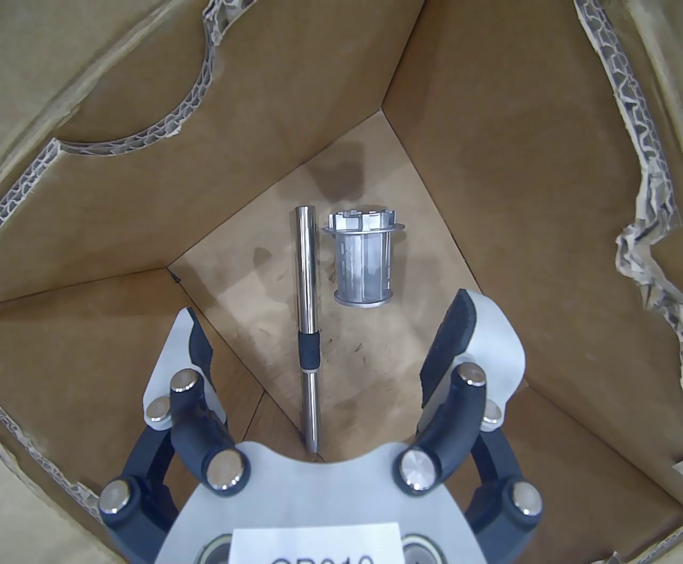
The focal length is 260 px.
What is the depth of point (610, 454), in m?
0.167
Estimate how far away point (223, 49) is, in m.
0.067
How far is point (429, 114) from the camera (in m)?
0.146
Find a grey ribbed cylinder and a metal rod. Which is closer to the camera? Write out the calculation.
Grey ribbed cylinder: at (364, 265), depth ≈ 17.8 cm
Metal rod: at (306, 278), depth ≈ 21.0 cm
Compare the depths: 17.8 < 21.0
Closer to the camera: grey ribbed cylinder
